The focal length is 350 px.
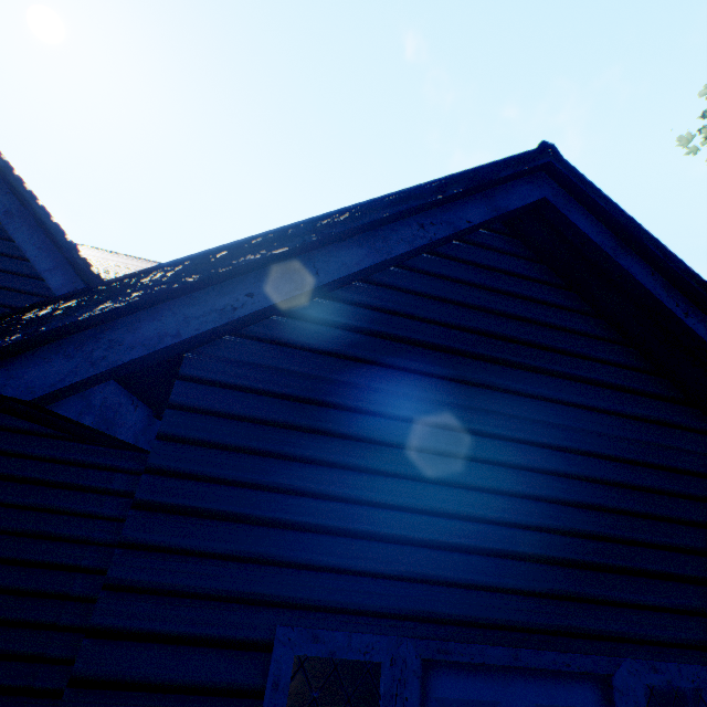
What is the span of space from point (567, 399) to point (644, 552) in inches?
39.5

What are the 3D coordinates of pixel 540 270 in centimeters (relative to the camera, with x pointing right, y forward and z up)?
(155, 292, 69)

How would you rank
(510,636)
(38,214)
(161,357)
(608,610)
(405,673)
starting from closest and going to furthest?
(161,357) → (405,673) → (510,636) → (608,610) → (38,214)

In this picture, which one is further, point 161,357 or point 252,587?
point 252,587

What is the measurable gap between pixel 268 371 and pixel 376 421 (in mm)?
707

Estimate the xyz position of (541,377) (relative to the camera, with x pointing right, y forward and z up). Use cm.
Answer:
(134, 251, -17)

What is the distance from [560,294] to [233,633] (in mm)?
3095

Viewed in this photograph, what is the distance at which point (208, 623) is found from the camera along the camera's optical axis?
1.60 meters

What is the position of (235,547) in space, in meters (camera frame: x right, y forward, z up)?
(-0.58, 1.74, -0.95)

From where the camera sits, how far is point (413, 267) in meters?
2.64

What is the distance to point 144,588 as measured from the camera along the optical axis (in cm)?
160

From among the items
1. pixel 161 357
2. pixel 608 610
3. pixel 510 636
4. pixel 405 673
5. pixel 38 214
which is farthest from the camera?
pixel 38 214

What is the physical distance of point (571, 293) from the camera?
289 centimetres

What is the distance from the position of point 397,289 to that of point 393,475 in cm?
126

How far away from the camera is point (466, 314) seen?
2.58m

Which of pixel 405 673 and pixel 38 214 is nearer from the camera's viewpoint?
pixel 405 673

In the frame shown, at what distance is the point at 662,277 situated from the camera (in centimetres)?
240

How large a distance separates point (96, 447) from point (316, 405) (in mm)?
1963

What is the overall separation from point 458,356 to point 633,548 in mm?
1570

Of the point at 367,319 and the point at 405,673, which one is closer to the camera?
the point at 405,673

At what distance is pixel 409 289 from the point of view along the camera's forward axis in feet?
8.37

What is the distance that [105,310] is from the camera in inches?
56.2

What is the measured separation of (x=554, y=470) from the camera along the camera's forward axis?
2.26 m
